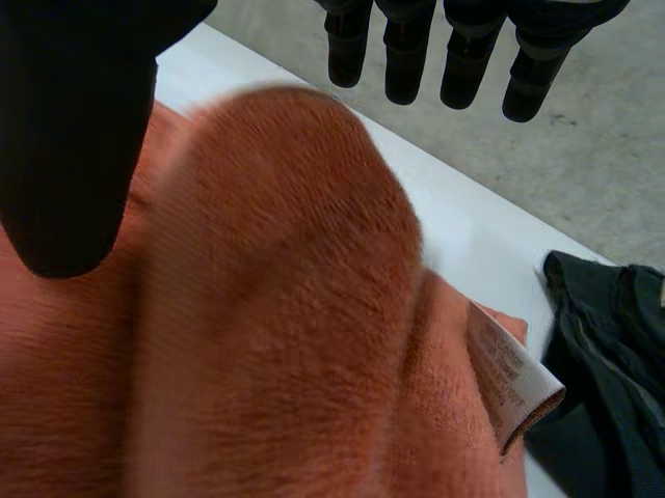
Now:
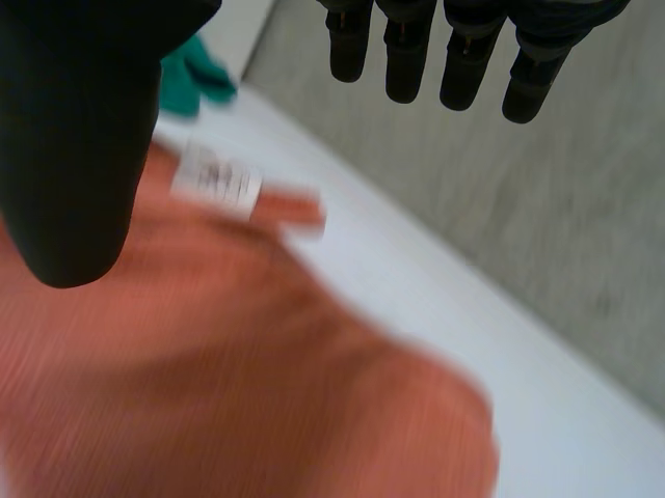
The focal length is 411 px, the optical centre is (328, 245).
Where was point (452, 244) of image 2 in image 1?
[241, 36]
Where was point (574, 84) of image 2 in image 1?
out of view
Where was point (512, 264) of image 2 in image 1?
[303, 41]
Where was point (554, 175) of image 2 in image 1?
out of view
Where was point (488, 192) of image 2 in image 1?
out of view
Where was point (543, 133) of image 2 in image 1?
out of view
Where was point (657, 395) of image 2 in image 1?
[445, 142]
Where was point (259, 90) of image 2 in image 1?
out of view
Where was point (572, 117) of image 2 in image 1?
out of view
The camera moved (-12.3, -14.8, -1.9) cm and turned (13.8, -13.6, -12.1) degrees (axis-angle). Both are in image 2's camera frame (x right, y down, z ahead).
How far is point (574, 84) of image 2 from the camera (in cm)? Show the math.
Match in image 1: out of view, so can't triangulate
Estimated depth: about 53.1 cm
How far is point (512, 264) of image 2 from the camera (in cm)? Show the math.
Match in image 1: (303, 41)
Lens distortion: small
Without the rotation = (303, 41) rotated by (-13.8, 13.6, 12.1) degrees = (430, 159)
Disparity in y = 159 - 264 = -105 px
Pixels from centre = 159 - 245 = -86 px
Depth = (focal length * move down - pixels from centre * move ahead) / disparity = (411 * (-14.8) - (-86) * (-1.9)) / (-105) = (-6082.8 - 163.4) / (-105) = -6246.2 / (-105) = 59.5 cm
